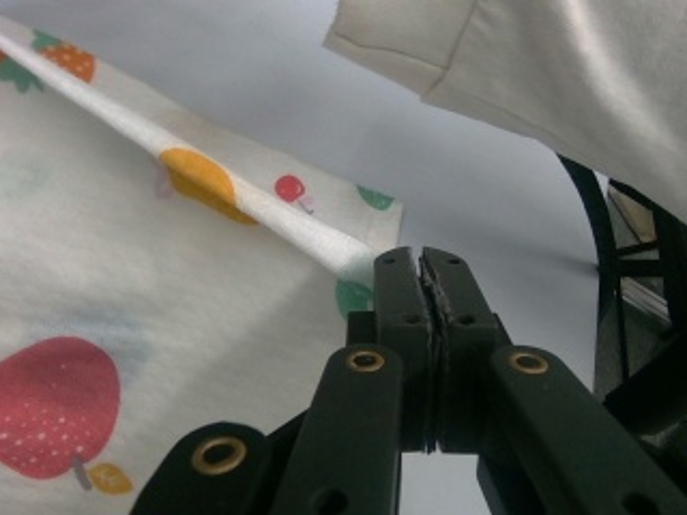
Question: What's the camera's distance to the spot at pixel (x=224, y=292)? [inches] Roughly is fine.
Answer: 7

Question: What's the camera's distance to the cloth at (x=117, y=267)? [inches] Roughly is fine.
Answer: 7

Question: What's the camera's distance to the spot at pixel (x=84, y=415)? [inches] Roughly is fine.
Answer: 6

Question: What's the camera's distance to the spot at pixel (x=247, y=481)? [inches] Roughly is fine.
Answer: 2

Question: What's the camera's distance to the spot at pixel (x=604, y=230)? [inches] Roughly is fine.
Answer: 11

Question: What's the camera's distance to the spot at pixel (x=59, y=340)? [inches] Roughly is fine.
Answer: 6

